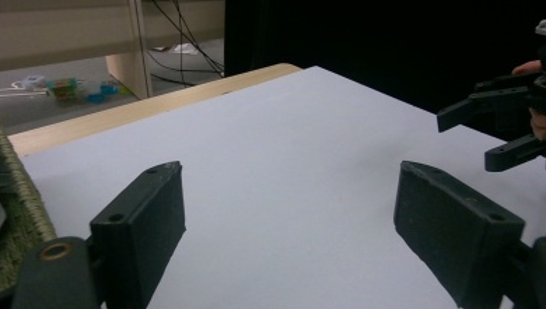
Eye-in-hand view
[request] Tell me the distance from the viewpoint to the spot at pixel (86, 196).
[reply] The spot at pixel (86, 196) sits about 32.4 cm away.
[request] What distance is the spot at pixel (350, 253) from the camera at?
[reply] About 30.7 cm from the camera.
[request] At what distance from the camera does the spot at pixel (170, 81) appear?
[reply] Approximately 198.4 cm.
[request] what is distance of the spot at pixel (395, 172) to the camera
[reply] Roughly 42.6 cm from the viewpoint.
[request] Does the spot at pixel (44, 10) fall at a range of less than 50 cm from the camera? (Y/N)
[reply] N
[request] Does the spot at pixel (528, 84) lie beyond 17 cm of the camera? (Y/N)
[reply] Y
